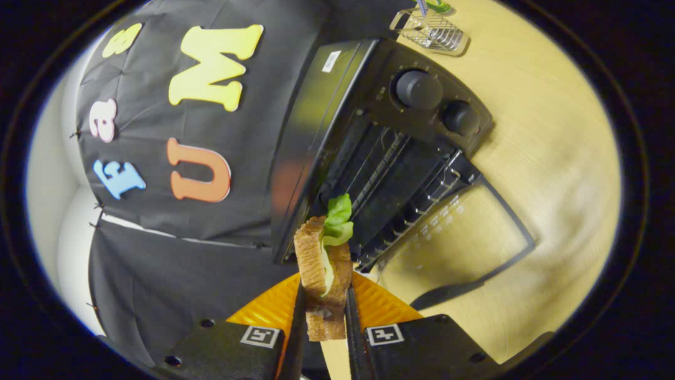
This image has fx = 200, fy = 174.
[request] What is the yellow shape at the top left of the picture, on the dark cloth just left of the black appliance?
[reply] a yellow letter M
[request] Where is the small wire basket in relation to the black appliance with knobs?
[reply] The small wire basket is on the table next to the black appliance, near its knobs.
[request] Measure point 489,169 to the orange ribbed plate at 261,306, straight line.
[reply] 11.4 inches
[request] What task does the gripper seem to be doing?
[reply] It seems to be moving a piece of bread with green leaves into or out of a toaster oven.
